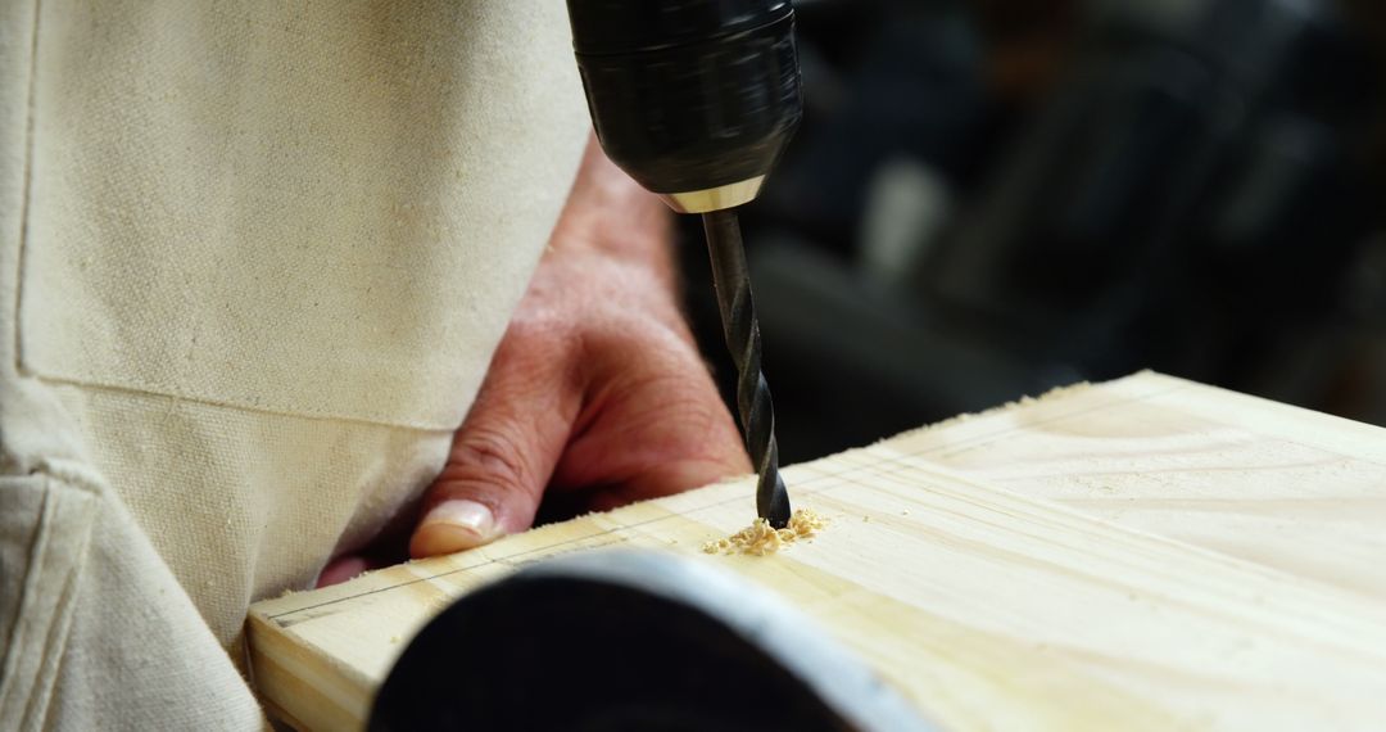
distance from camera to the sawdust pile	48.4 cm.
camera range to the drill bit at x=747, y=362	47.9 cm.
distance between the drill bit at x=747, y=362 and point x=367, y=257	10.2 cm.
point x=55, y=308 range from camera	43.4 cm.
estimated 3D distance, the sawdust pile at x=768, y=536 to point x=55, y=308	17.9 cm.
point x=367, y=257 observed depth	49.6 cm.
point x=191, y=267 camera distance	46.2 cm.
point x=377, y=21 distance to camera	48.7 cm.
